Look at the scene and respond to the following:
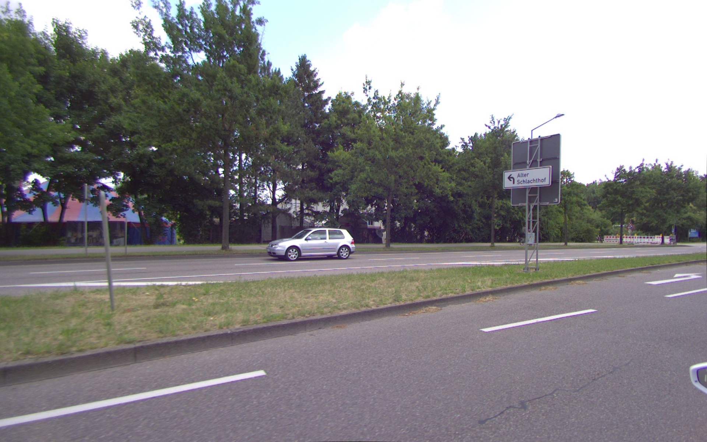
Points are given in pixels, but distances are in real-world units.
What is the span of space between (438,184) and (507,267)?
1852cm

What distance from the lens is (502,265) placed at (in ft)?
37.0

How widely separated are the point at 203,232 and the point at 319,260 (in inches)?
762

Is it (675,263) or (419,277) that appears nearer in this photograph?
(419,277)

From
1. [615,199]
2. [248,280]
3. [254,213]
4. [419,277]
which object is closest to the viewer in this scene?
[248,280]

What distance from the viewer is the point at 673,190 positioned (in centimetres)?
4157

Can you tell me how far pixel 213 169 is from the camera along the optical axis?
83.0 ft

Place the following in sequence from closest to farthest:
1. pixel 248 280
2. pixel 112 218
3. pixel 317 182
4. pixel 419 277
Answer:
1. pixel 248 280
2. pixel 419 277
3. pixel 112 218
4. pixel 317 182

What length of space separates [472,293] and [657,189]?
4863 centimetres

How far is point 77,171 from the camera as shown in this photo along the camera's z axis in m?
22.0

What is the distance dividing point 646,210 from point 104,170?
53545 mm

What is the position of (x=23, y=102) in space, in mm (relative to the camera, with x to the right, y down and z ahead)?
(-13436, -4681, 14626)

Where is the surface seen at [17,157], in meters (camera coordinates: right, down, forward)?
(-18.00, -3.38, 19.27)

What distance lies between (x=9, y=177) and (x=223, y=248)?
1316 centimetres

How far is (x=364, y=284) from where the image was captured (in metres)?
7.25

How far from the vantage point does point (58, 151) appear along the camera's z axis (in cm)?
2090

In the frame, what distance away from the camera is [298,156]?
28706mm

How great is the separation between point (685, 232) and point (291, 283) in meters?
88.1

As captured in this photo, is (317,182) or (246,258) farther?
(317,182)

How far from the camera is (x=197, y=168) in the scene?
978 inches

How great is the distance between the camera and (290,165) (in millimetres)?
27590

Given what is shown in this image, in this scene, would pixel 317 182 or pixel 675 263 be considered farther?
pixel 317 182

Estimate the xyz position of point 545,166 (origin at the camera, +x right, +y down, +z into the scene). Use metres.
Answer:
(5.50, -1.59, 10.54)
